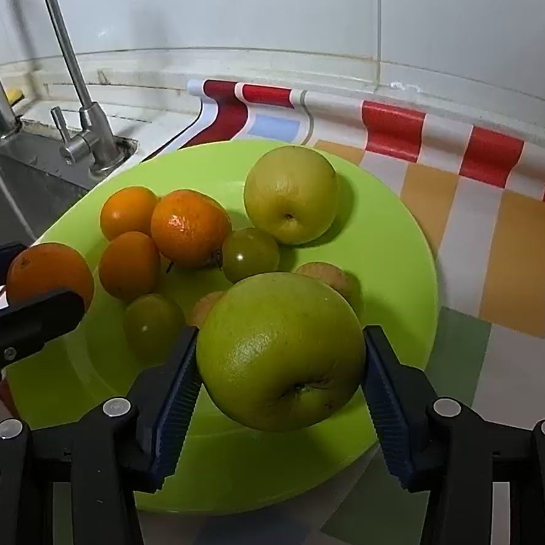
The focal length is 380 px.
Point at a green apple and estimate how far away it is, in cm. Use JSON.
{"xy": [280, 349], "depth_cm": 8.9}
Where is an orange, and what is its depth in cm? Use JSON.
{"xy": [191, 226], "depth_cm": 17.4}
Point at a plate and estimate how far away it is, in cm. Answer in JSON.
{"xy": [232, 469], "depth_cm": 11.4}
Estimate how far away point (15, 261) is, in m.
0.134
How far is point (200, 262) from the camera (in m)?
0.181
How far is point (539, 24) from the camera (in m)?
0.162
